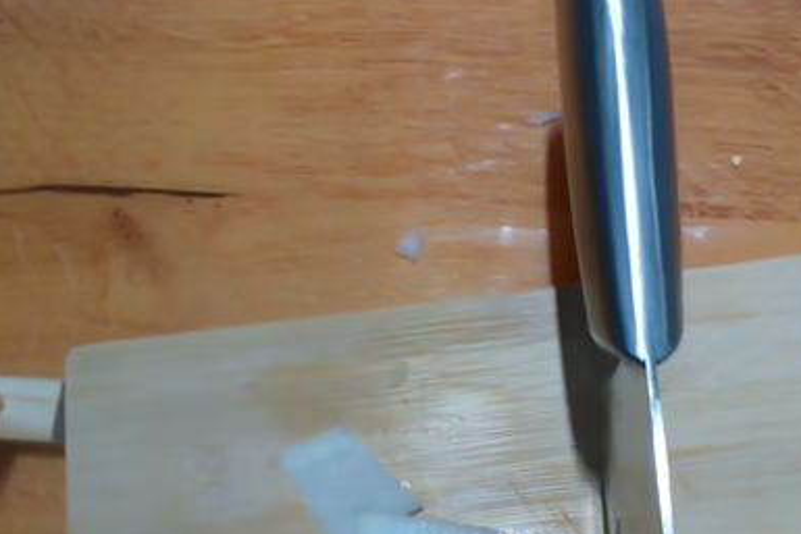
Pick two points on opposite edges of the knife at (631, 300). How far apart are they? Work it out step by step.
Physical size ≈ 1.8 cm
Opposite edges: (588, 303), (682, 297)
Size in pixels = sqrt((682 - 588)^2 + (303 - 297)^2) = 94 px
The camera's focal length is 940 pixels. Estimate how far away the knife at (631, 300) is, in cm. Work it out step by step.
Distance from the camera = focal length * physical size / size in pixels = 940 * 1.8 / 94 = 18.0 cm
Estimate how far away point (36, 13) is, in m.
0.337
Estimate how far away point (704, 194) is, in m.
0.304
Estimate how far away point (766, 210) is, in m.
0.301
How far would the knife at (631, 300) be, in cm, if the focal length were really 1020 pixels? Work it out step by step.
Distance from the camera = focal length * physical size / size in pixels = 1020 * 1.8 / 94 = 19.5 cm
